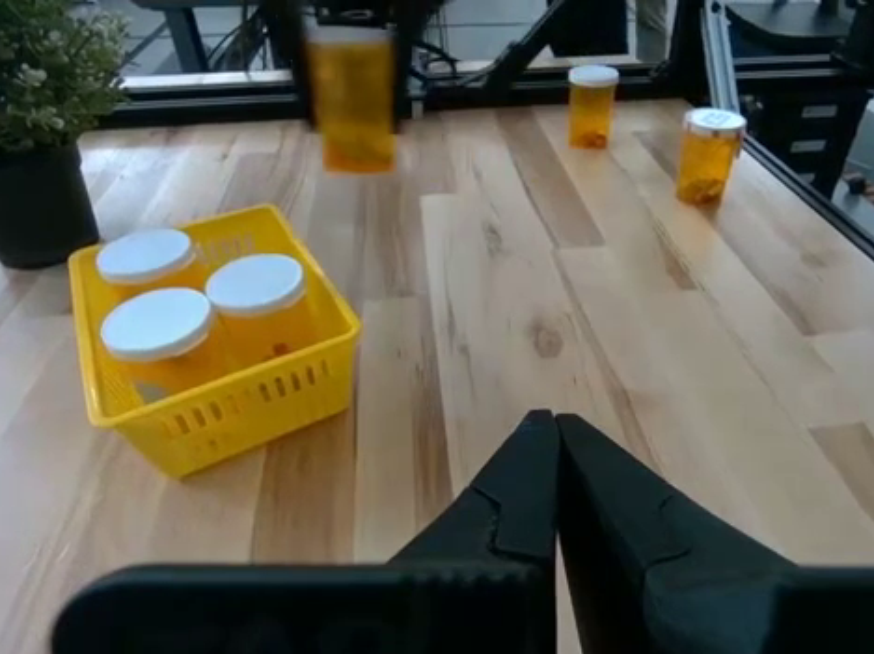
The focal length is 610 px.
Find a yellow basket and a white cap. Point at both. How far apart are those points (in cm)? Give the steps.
Yellow basket: pixel (192, 429), depth ≈ 26.1 cm
White cap: pixel (259, 286), depth ≈ 28.3 cm
Difference across the image ≈ 6.8 cm
Depth difference = 28.3 − 26.1 = 2.2 cm
Straight-line distance = √(difference across the image² + depth difference²) = √(6.8² + 2.2²) = 7.1 cm
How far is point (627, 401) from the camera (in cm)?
32.2
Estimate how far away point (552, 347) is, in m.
0.355
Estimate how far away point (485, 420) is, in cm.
31.1
